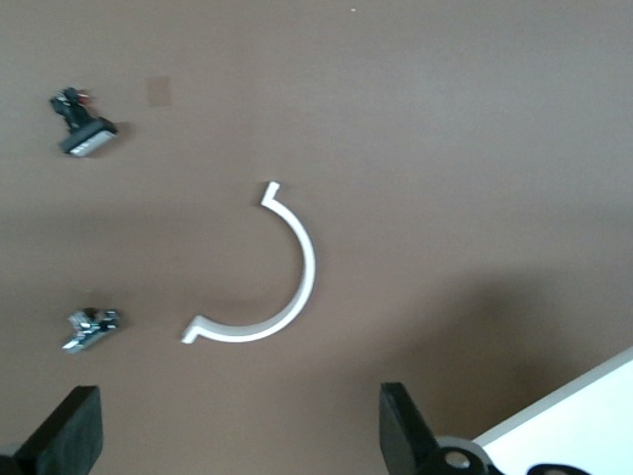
* **the white C-shaped clip at pixel (308,269) offset from gripper (L/R):** 4.8 centimetres right
* **forward gap from the gripper tips along the gripper's axis to the white C-shaped clip at pixel (308,269):** 33.8 centimetres
